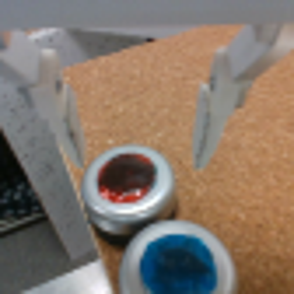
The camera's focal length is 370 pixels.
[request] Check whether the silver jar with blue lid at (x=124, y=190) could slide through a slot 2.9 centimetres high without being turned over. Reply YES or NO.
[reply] NO
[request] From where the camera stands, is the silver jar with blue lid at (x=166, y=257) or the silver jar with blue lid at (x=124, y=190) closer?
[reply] the silver jar with blue lid at (x=166, y=257)
